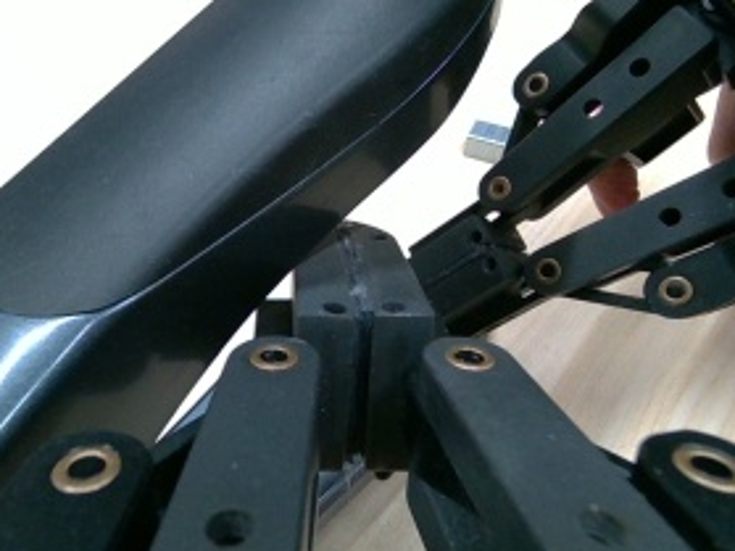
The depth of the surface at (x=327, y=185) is 0.083 m.
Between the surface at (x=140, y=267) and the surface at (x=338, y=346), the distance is 0.031 m.
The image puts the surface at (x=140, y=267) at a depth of 0.082 m.
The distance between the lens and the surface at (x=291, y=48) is 0.081 m.
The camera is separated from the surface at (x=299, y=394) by 0.067 m.
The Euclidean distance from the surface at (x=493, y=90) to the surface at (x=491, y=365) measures 0.225 m.
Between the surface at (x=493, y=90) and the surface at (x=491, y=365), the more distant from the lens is the surface at (x=493, y=90).
